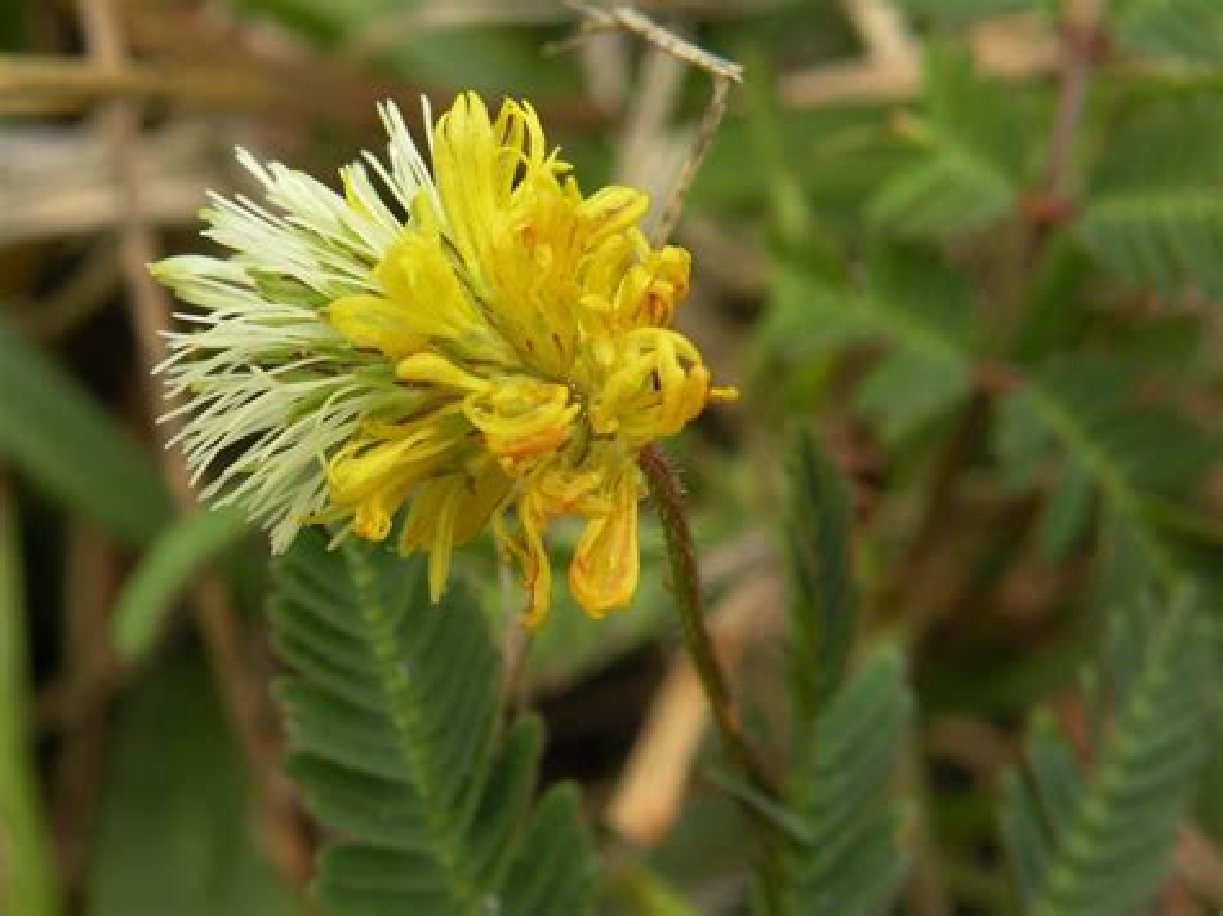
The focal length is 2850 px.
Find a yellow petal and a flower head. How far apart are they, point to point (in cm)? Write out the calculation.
Yellow petal: at (607, 556), depth ≈ 11.9 cm
Flower head: at (437, 352), depth ≈ 11.9 cm
Difference in the image plane ≈ 1.1 cm
Depth difference = 11.9 − 11.9 = 0.0 cm
Total distance = √(difference in the image plane² + depth difference²) = √(1.1² + 0.0²) = 1.1 cm
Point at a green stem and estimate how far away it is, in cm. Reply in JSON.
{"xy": [695, 610], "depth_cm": 12.8}
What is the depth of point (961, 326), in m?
0.182
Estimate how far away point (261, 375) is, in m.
0.119
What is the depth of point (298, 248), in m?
0.121
